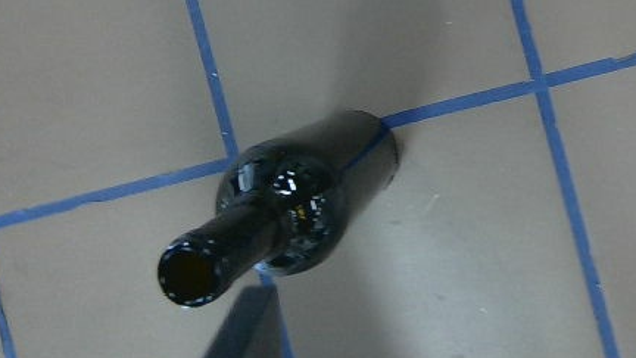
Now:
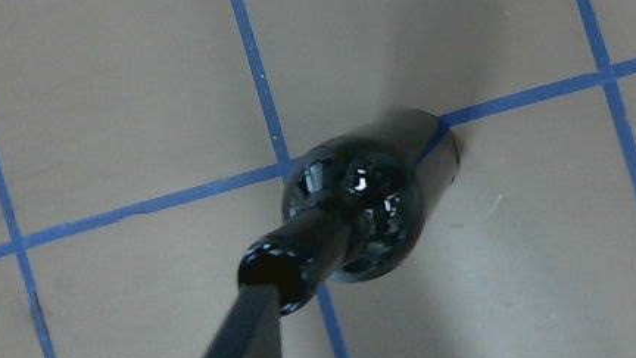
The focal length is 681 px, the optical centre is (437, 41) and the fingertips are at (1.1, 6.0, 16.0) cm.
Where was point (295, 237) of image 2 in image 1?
[215, 235]
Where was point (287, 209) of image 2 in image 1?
[220, 205]
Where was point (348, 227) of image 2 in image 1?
[274, 224]
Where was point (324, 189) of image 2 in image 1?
[254, 189]
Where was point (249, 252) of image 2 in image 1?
[170, 248]
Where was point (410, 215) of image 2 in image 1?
[335, 214]
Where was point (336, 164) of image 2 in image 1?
[267, 165]
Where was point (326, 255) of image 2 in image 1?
[247, 251]
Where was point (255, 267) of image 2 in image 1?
[172, 262]
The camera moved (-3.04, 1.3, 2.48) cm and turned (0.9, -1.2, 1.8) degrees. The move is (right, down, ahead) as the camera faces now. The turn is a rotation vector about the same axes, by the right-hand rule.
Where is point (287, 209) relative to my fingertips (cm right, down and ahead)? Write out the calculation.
In image 1: (220, 205)
Lens distortion: small
Corrected for the turn = (220, 205) rotated by (-0.9, 1.2, -1.8) degrees = (240, 222)
Disparity in x = 240 - 287 = -47 px
Pixels from centre = 240 - 437 = -197 px
Depth = (focal length × move right - pixels from centre × move ahead) / disparity = (681 × (-3.04) - (-197) × 2.48) / (-47) = (-2070.24 - (-488.56)) / (-47) = -1581.68 / (-47) = 33.7 cm
Right of the camera = (x - centre x) × depth / focal length = (287 - 437) × 33.7 / 681 = -7.4 cm
Down from the camera = (y - centre y) × depth / focal length = (209 - 41) × 33.7 / 681 = 8.3 cm
From the fingertips = (right, down, depth) - fingertips = (-7.4, 8.3, 33.7) - (1.1, 6.0, 16.0) = (-8.5, 2.3, 17.7) cm
Between the fingers? no
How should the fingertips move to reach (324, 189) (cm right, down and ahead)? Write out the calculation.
In image 1: (254, 189)
Lens distortion: small
Corrected for the turn = (254, 189) rotated by (-0.9, 1.2, -1.8) degrees = (273, 205)
Disparity in x = 273 - 324 = -51 px
Pixels from centre = 273 - 437 = -164 px
Depth = (focal length × move right - pixels from centre × move ahead) / disparity = (681 × (-3.04) - (-164) × 2.48) / (-51) = (-2070.24 - (-406.72)) / (-51) = -1663.52 / (-51) = 32.6 cm
Right of the camera = (x - centre x) × depth / focal length = (324 - 437) × 32.6 / 681 = -5.4 cm
Down from the camera = (y - centre y) × depth / focal length = (189 - 41) × 32.6 / 681 = 7.1 cm
From the fingertips = (right, down, depth) - fingertips = (-5.4, 7.1, 32.6) - (1.1, 6.0, 16.0) = (-6.5, 1.1, 16.6) cm
Between the fingers? no
